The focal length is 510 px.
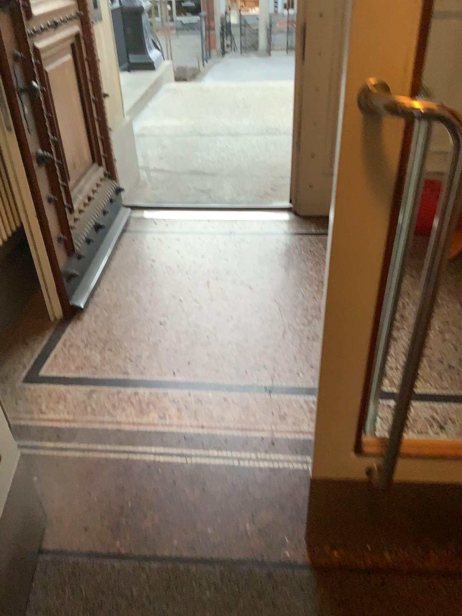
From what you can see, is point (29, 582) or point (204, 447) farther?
point (204, 447)

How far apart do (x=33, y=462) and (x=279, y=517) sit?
846mm

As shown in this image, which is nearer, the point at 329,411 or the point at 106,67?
the point at 329,411

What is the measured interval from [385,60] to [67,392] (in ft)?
5.56

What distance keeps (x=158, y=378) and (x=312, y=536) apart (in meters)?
0.88

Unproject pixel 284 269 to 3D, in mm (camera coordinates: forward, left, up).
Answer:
(2758, -291, 172)

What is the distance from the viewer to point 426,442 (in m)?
1.29

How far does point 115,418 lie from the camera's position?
6.28 feet

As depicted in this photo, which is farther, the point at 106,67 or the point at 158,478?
the point at 106,67

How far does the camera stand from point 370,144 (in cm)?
84

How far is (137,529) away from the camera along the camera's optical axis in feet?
5.05

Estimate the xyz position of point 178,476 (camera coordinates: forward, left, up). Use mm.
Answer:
(1696, 172, -580)

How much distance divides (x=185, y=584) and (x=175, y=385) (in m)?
0.80

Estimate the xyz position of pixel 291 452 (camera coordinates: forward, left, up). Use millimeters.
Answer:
(1763, -211, -520)

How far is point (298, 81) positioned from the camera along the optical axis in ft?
10.2

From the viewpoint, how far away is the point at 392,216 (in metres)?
0.91

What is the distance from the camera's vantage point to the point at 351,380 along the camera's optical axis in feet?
3.74

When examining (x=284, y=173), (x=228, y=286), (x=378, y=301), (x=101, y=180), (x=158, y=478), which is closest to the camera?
(x=378, y=301)

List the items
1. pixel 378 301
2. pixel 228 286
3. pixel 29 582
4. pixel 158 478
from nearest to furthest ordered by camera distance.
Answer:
1. pixel 378 301
2. pixel 29 582
3. pixel 158 478
4. pixel 228 286

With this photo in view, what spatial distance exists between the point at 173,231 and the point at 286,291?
0.98 meters

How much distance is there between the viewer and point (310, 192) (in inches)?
130

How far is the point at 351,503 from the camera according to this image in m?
1.45

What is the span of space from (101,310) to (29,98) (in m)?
0.98
